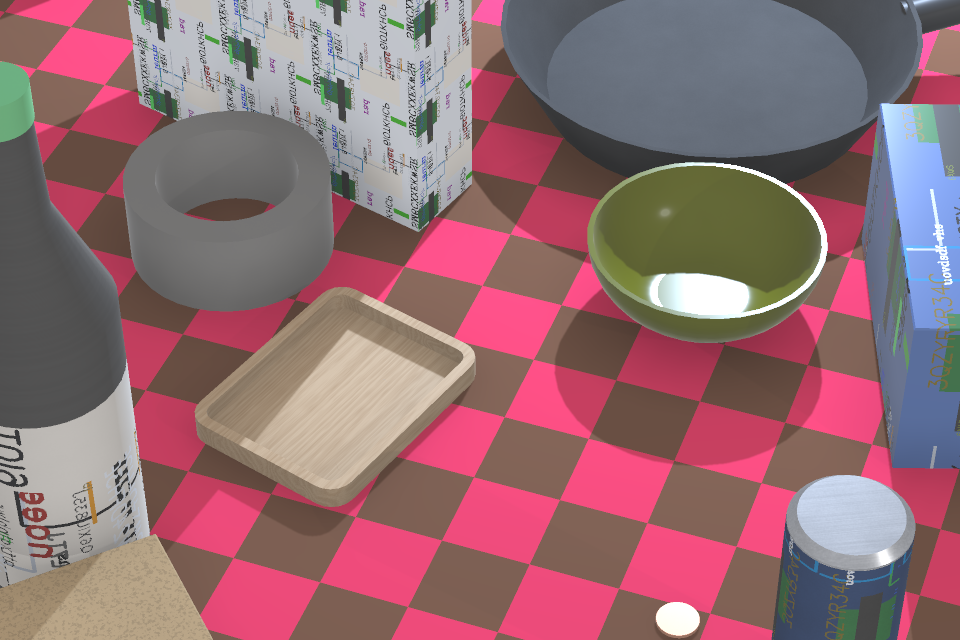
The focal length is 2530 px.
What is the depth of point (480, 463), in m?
1.25
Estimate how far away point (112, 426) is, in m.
1.08
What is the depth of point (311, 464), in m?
1.24
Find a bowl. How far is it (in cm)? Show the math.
Pixel: (706, 250)
Edges: (589, 252), (826, 252)
Apparent size = 826 − 589 = 237 px
Actual size ≈ 12.2 cm
Depth = focal length × actual size ÷ apparent size = 2530 × 12.2 ÷ 237 = 130.2 cm
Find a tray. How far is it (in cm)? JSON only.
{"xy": [335, 395], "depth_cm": 128.0}
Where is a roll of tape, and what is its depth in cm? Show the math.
Pixel: (234, 249)
Edges: (127, 219), (331, 202)
Apparent size = √((331 − 127)² + (219 − 202)²) = 205 px
Actual size ≈ 10.7 cm
Depth = focal length × actual size ÷ apparent size = 2530 × 10.7 ÷ 205 = 132.1 cm
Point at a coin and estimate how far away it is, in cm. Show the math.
Pixel: (677, 620)
Edges: (655, 620), (699, 620)
Apparent size = 699 − 655 = 44 px
Actual size ≈ 2.0 cm
Depth = focal length × actual size ÷ apparent size = 2530 × 2.0 ÷ 44 = 115.0 cm
